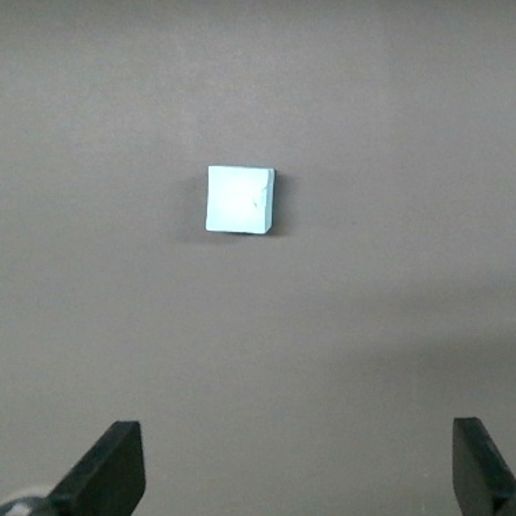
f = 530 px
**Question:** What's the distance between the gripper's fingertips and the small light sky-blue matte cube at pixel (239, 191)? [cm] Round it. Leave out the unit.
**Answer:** 38

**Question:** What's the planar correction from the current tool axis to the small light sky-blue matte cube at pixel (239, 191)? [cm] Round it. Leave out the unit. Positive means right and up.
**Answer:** (-8, 9)

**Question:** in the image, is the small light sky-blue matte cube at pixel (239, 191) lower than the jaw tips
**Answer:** no

